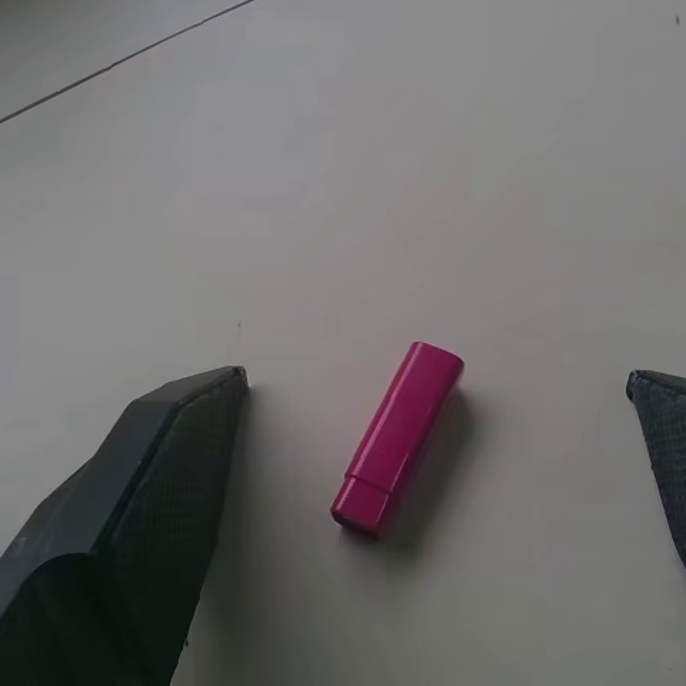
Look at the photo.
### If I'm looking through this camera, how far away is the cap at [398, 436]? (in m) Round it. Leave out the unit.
0.09

